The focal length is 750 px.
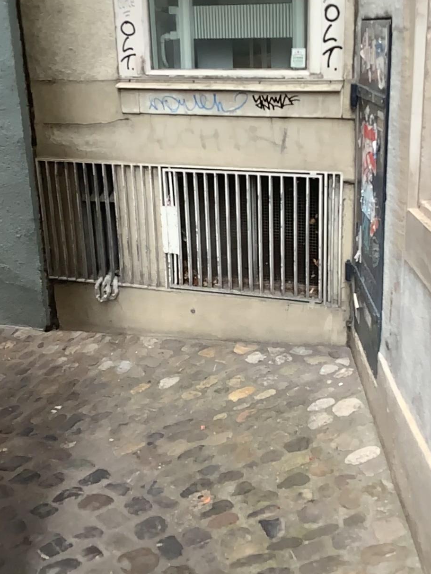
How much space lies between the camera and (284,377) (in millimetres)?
3200

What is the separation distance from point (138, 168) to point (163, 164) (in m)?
0.16

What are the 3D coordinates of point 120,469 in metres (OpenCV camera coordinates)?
(-0.33, 0.64, 2.69)

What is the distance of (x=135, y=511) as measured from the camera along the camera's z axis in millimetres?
2440

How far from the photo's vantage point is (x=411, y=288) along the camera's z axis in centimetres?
215

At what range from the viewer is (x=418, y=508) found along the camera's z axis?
209 centimetres

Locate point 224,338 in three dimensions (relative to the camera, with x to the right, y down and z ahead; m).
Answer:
(0.04, 0.24, 3.60)

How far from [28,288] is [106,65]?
1258mm

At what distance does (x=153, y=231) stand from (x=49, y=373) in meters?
0.81

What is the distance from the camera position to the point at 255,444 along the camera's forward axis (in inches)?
108

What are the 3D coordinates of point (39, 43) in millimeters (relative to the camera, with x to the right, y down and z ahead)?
(-820, -1134, 3517)

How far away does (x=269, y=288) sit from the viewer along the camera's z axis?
3535mm

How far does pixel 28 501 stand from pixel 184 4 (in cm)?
231

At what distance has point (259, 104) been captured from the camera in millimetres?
3178

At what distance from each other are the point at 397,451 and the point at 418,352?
16.1 inches

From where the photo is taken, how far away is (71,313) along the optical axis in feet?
13.0

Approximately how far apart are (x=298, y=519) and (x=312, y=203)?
4.92ft

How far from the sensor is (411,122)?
208 centimetres
